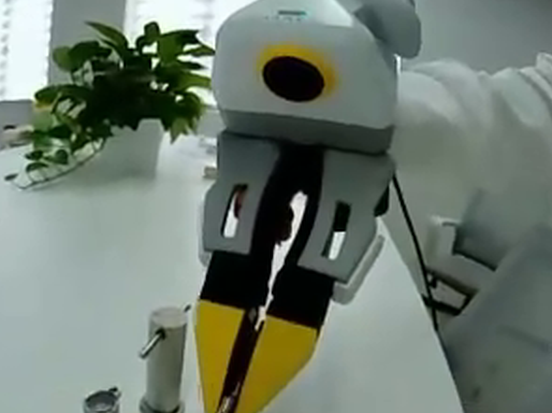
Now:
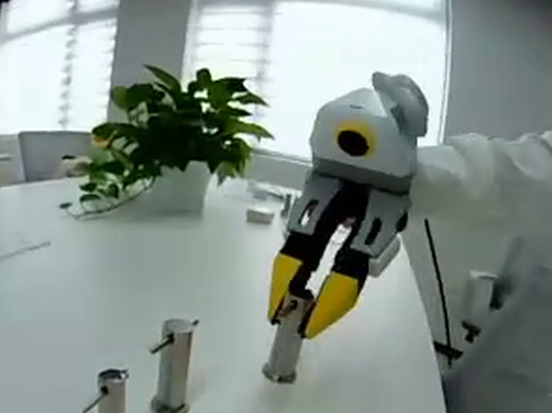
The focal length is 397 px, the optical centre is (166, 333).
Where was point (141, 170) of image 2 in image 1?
[89, 133]
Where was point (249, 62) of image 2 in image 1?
[194, 18]
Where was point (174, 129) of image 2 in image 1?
[123, 87]
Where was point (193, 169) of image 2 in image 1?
[146, 127]
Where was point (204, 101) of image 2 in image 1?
[154, 56]
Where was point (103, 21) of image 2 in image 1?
out of view
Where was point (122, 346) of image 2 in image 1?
[94, 337]
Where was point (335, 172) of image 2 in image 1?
moved
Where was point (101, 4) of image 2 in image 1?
out of view
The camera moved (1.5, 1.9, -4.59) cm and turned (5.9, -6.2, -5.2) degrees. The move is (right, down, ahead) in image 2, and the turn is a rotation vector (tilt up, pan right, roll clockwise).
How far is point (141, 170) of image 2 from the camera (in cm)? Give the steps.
In image 1: (89, 133)
Lens distortion: too large to triangulate
Depth ≈ 79.7 cm
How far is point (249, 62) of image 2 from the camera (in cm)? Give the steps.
In image 1: (194, 18)
Lens distortion: too large to triangulate
Depth ≈ 209.3 cm
